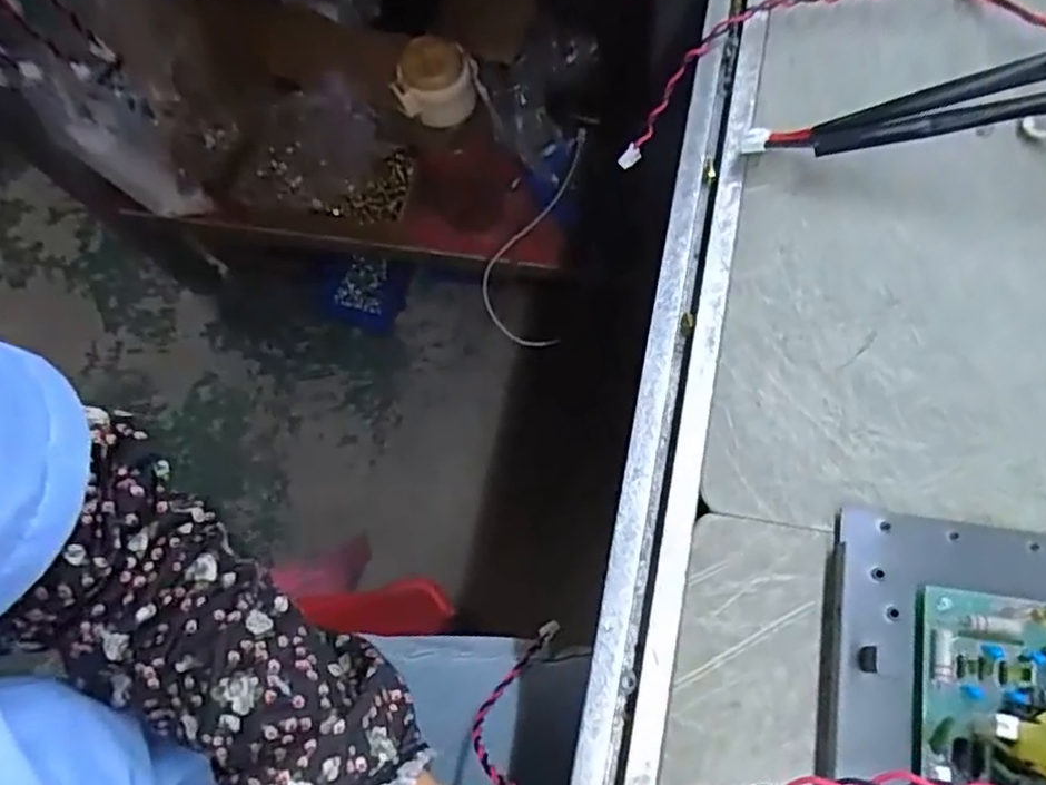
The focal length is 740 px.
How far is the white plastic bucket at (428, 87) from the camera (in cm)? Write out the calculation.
Endpoints: (434, 35), (434, 128)
True size ~ 9.5 cm
Size in pixels = 128 - 35 = 93 px
Distance from the camera = focal length * true size / size in pixels = 740 * 9.5 / 93 = 75.6 cm
